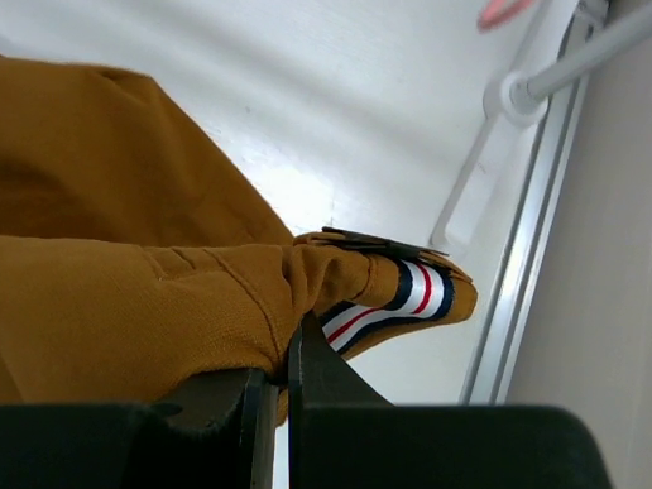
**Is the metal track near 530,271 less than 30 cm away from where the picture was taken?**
no

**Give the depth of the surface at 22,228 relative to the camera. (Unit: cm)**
32.7

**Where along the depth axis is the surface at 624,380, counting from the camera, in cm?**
40.0

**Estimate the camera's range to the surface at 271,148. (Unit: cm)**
43.8

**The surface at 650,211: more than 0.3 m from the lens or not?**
yes

